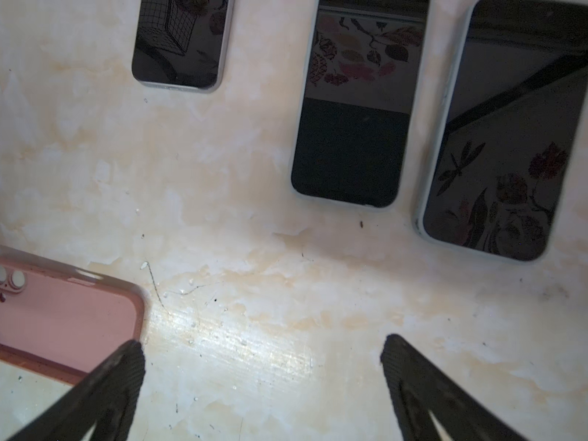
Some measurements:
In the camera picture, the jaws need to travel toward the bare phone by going up.
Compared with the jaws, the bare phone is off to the left.
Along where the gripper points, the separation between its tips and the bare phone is 156 millimeters.
